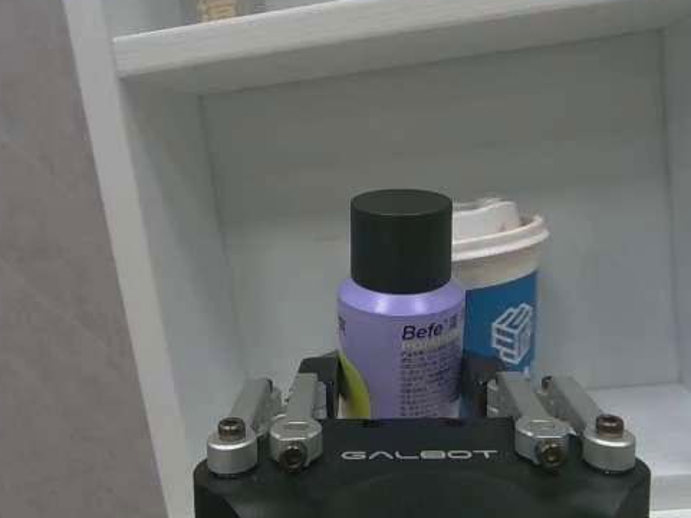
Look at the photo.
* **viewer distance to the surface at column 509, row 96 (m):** 0.316
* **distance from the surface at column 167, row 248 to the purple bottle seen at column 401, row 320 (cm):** 14.8
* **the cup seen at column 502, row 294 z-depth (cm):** 24.4
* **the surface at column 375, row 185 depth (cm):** 33.7
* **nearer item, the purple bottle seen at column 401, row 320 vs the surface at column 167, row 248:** purple bottle seen at column 401, row 320
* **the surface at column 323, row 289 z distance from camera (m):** 0.354
